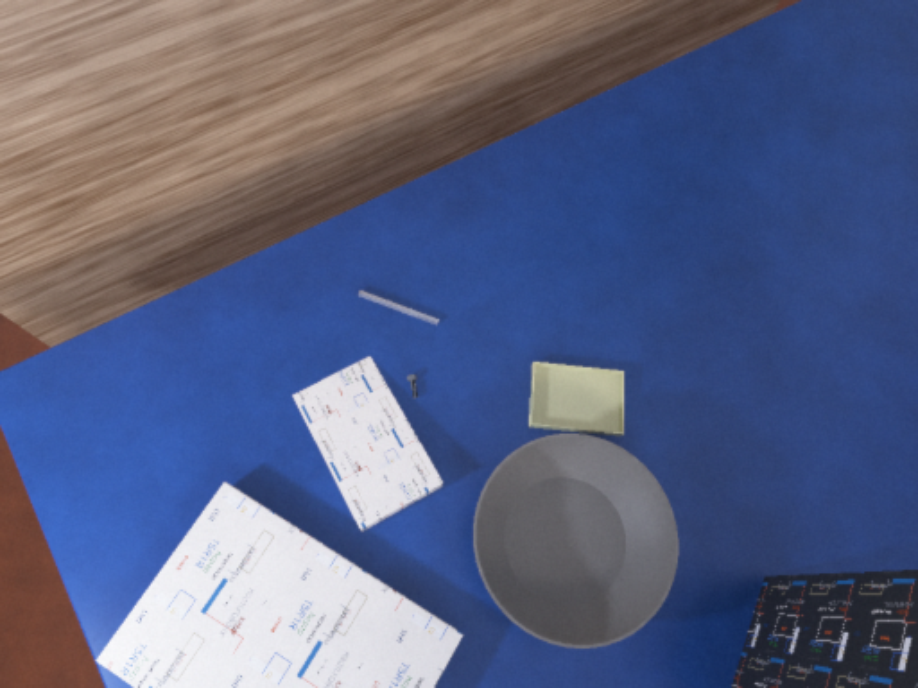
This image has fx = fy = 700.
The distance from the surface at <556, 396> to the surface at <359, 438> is 18.2 cm.
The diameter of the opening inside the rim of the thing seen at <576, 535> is 15.9 cm.
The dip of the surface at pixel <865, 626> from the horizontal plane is 90°.
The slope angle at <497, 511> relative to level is 43°.
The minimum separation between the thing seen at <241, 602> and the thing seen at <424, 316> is 20.3 cm.
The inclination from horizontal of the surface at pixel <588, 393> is 0°.
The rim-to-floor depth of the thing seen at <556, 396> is 0.8 cm.
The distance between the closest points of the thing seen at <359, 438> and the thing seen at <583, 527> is 3.7 cm.
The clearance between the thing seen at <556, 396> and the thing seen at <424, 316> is 9.5 cm.
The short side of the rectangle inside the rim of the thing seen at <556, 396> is 5.6 cm.
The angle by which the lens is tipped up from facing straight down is 20°.
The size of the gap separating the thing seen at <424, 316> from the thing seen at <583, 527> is 14.6 cm.
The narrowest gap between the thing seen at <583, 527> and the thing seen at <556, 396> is 2.8 cm.
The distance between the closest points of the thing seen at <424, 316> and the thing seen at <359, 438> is 5.0 cm.
